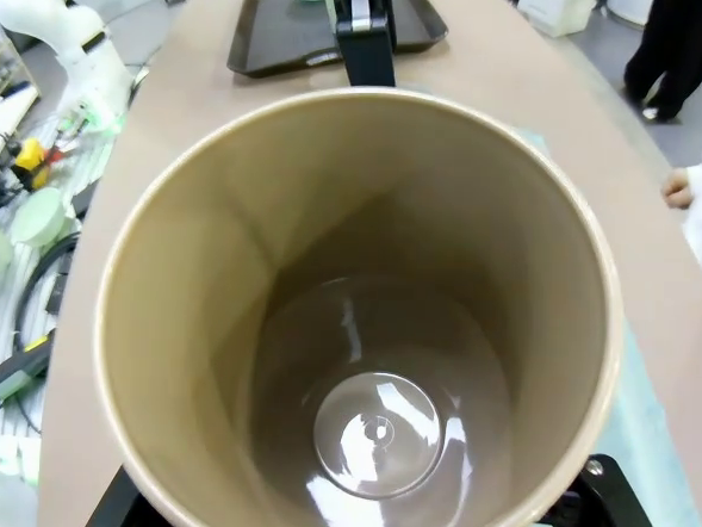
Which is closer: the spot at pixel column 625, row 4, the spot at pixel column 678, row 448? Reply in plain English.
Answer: The spot at pixel column 678, row 448, it seems.
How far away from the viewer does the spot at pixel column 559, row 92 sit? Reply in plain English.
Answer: It's about 17.0 inches away.
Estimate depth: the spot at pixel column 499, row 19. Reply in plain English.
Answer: The camera is 21.5 inches from the spot at pixel column 499, row 19.
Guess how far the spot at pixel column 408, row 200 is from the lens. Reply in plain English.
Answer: Depth: 4.9 inches.
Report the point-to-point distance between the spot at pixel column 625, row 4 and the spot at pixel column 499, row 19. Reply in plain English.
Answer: Around 100.5 inches, point to point.
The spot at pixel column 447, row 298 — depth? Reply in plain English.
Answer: 5.7 inches.
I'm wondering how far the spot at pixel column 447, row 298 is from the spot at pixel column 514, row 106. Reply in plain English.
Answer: Roughly 14.2 inches.
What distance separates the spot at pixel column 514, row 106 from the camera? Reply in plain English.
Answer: Depth: 16.6 inches.
